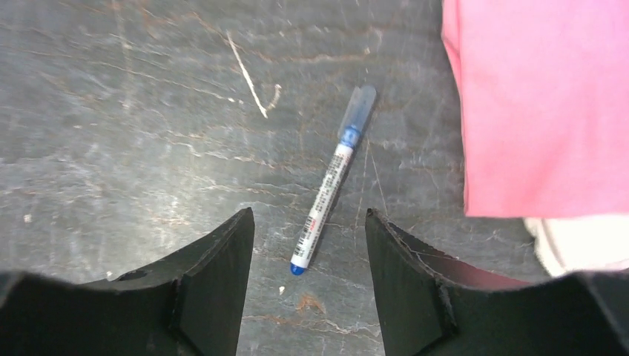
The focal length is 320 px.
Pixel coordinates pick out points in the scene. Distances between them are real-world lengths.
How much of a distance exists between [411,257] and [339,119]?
152 millimetres

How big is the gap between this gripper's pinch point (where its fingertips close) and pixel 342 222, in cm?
7.8

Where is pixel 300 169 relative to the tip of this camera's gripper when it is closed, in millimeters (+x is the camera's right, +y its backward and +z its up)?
(-7, -76, 23)

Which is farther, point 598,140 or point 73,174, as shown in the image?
point 73,174

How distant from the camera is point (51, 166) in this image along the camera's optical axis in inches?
9.08

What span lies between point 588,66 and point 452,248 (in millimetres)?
137

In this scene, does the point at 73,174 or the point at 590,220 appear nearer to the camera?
the point at 590,220

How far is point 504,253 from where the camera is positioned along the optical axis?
0.719ft

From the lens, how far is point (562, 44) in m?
0.19

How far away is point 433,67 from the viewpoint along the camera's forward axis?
0.23 meters

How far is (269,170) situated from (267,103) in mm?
48

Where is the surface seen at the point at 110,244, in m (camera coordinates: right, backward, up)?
(-0.144, -0.227, -0.047)

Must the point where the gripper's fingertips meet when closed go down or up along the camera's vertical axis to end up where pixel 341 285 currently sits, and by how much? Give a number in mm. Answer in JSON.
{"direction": "down", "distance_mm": 56}

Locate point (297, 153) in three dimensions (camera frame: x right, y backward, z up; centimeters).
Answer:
(-1.1, -22.6, 1.8)

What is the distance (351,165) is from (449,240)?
0.281ft

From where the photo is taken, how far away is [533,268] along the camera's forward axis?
21.8 cm

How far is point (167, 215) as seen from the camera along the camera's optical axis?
0.23 m

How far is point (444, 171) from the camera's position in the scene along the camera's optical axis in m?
0.22

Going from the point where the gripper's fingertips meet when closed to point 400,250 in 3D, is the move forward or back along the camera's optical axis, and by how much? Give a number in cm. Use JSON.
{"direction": "back", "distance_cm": 5.4}

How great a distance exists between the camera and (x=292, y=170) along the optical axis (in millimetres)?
226

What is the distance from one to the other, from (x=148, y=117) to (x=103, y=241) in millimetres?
94

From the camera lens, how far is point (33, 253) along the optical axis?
228 millimetres

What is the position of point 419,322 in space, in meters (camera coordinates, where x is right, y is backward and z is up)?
(0.024, -0.073, -0.033)

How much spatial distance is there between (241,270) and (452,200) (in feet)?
0.53
